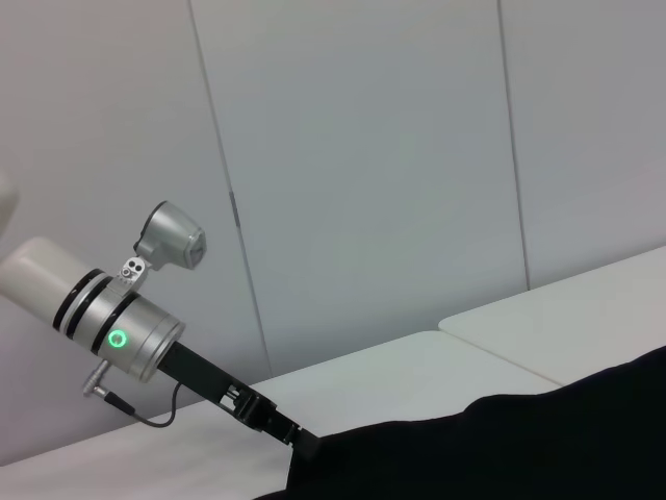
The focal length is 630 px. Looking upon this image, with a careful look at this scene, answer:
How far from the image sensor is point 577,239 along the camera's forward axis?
3.173ft

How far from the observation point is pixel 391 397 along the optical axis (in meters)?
0.67

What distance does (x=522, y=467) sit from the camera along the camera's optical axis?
492 millimetres

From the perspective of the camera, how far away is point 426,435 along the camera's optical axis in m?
0.56

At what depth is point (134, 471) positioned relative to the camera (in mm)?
620

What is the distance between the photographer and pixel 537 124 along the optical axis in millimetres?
908

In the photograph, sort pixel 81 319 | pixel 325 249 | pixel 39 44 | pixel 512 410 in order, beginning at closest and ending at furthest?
pixel 81 319
pixel 512 410
pixel 39 44
pixel 325 249

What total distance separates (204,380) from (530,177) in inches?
24.12

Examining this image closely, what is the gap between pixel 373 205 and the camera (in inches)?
33.50

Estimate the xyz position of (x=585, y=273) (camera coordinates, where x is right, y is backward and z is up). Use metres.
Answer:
(0.367, -0.946, -0.031)

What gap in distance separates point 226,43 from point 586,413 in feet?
1.83

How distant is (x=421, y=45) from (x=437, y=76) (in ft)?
0.15

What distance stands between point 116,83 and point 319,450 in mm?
462

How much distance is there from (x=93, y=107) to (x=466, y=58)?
1.572ft

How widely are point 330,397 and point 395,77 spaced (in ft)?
1.37

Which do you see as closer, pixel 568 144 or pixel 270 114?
pixel 270 114

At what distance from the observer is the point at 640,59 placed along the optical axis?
0.94 metres

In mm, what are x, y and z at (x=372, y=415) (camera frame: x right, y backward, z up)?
(33, -637, -164)

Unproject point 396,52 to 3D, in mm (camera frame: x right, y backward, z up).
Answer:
(75, -820, 259)

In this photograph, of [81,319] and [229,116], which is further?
[229,116]

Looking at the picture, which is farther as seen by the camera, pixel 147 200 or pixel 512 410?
pixel 147 200

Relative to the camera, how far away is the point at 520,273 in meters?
0.95

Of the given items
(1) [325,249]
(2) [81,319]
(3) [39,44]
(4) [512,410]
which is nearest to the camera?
(2) [81,319]
